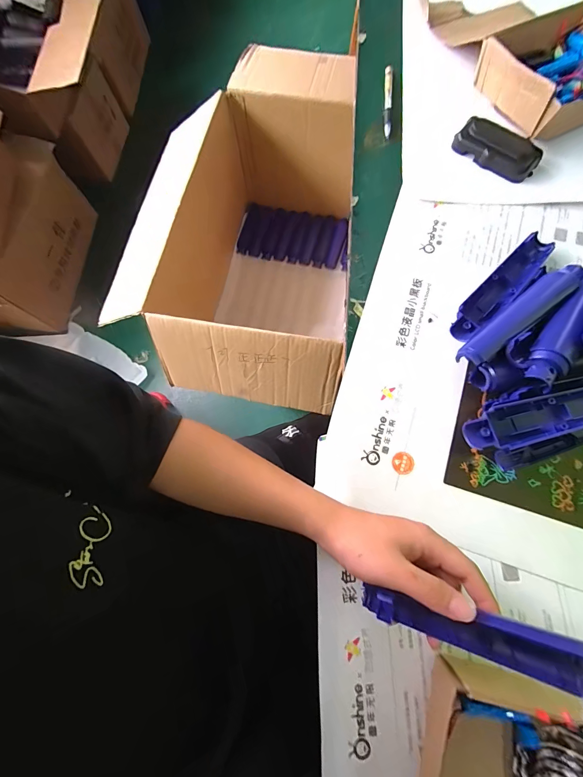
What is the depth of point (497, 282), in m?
0.367
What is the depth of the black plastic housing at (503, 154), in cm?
42.7
